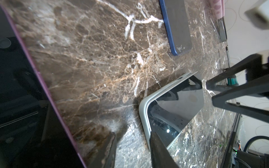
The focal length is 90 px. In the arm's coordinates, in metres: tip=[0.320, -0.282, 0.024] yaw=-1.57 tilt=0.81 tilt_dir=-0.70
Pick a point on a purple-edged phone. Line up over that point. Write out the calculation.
Purple-edged phone: at (22, 87)
Spot straight below the gripper: (125, 133)
Gap right in the image ≈ -0.079 m
Gap up in the image ≈ 0.045 m
Image right, in the arm's axes = (cos(yaw), sin(yaw)) = (cos(-1.57), sin(-1.57)) = (0.001, -1.000)
Image up, in the arm's axes = (-sin(yaw), cos(yaw)) = (1.000, 0.001)
Move = gap right · image right + gap up · image up = -0.079 · (0.001, -1.000) + 0.045 · (1.000, 0.001) = (0.045, 0.079) m
Target = tip + move = (0.320, -0.282) + (0.045, 0.079) = (0.365, -0.203) m
Distance to move = √(0.045² + 0.079²) = 0.091 m
Lined up to begin with (within 0.02 m)? 0.091 ≥ 0.02, so no
